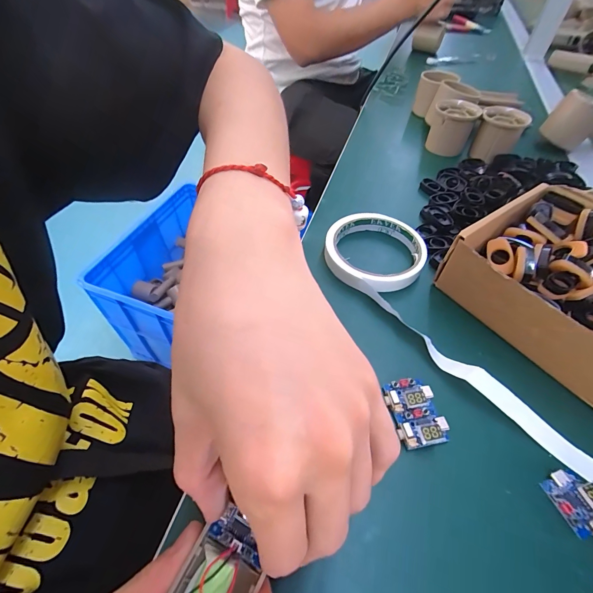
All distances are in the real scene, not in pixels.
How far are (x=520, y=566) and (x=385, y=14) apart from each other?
809 mm

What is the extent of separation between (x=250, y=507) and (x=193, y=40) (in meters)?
0.277

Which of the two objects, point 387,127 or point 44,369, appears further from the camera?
point 387,127

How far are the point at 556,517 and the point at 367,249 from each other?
0.796ft

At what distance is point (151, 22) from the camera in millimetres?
205

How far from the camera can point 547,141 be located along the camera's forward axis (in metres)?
0.463

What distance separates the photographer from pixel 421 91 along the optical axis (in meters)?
0.498

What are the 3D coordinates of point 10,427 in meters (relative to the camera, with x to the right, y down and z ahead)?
(-0.178, 0.081, 0.202)

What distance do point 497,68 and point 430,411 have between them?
842mm

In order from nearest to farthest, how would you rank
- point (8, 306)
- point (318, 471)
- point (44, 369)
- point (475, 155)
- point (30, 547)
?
point (318, 471) < point (8, 306) < point (44, 369) < point (30, 547) < point (475, 155)

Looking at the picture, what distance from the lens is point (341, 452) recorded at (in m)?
0.103

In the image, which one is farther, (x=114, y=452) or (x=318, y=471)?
(x=114, y=452)

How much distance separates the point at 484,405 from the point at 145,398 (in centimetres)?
31.1

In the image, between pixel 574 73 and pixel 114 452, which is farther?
pixel 574 73

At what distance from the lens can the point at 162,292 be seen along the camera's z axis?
93.0 cm

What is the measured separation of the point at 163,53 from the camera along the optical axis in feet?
0.694

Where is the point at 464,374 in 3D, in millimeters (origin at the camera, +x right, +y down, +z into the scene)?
(117, 55, 226)

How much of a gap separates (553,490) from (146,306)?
725 millimetres

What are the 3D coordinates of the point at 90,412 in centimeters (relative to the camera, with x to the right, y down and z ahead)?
(-18.4, 10.3, 29.0)

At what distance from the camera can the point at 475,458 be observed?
0.664ft

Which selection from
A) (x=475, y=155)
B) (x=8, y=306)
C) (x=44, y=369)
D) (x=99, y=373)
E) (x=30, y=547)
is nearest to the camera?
(x=8, y=306)

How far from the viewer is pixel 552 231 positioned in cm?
27.8

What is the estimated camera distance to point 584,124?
42.5 centimetres
